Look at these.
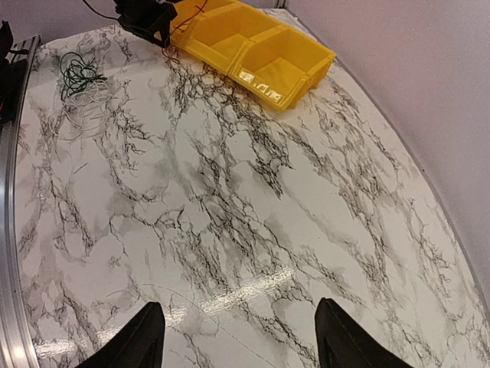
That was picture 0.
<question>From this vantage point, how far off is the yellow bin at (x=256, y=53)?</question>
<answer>44.3 centimetres</answer>
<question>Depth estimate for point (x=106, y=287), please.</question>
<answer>27.3 centimetres</answer>
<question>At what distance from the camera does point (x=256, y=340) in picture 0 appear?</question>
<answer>27.4 centimetres</answer>
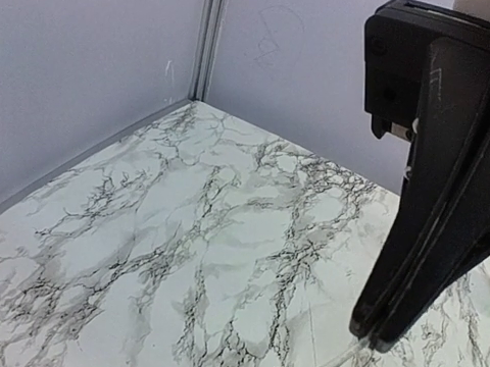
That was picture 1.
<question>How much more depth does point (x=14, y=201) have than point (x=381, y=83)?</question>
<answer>30.9 centimetres</answer>
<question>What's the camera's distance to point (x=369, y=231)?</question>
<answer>52.4 centimetres</answer>
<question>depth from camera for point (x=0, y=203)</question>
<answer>42.8 centimetres</answer>
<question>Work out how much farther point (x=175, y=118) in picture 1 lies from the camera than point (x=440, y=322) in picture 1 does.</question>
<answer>27.0 centimetres</answer>
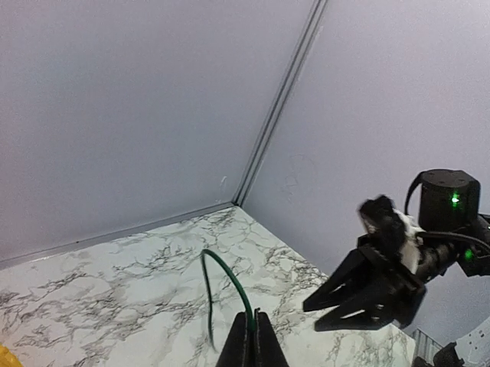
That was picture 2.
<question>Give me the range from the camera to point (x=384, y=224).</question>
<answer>17.9 centimetres</answer>
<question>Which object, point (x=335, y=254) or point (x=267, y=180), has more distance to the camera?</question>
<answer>Point (x=267, y=180)</answer>
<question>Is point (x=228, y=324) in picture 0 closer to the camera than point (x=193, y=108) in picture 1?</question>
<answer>Yep</answer>
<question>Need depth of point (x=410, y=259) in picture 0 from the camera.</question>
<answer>35.3 centimetres</answer>
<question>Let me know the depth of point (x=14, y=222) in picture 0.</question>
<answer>28.1 centimetres</answer>
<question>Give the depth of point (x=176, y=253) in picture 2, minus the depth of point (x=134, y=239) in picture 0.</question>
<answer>25.4 centimetres</answer>
